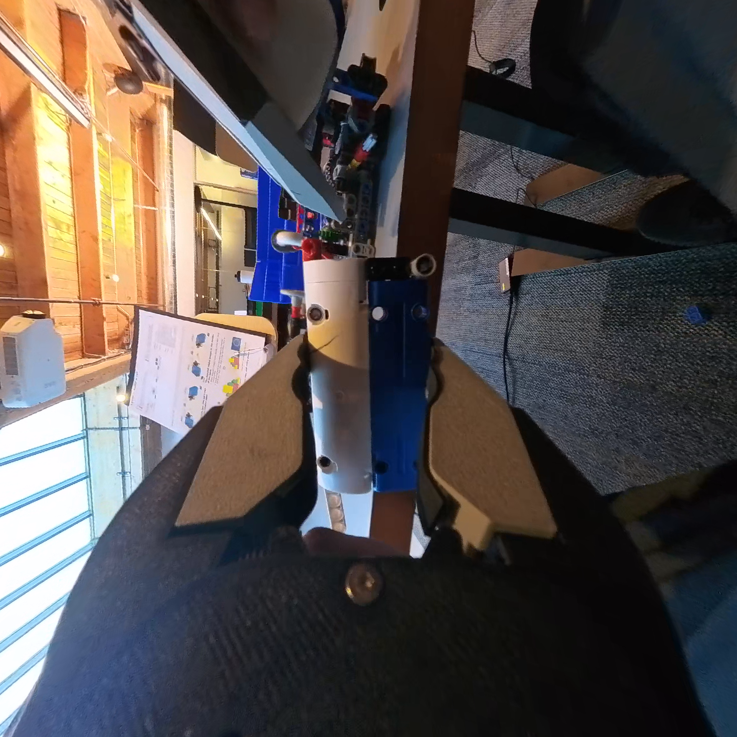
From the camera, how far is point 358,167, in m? It's roughly 0.198 m from the lens.
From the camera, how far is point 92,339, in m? It's roughly 4.867 m from the lens.
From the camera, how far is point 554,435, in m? It's roughly 0.843 m from the lens.
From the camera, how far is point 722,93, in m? It's roughly 0.141 m from the lens.
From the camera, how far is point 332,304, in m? It's roughly 0.116 m from the lens.
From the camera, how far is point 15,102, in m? It's roughly 3.267 m from the lens.
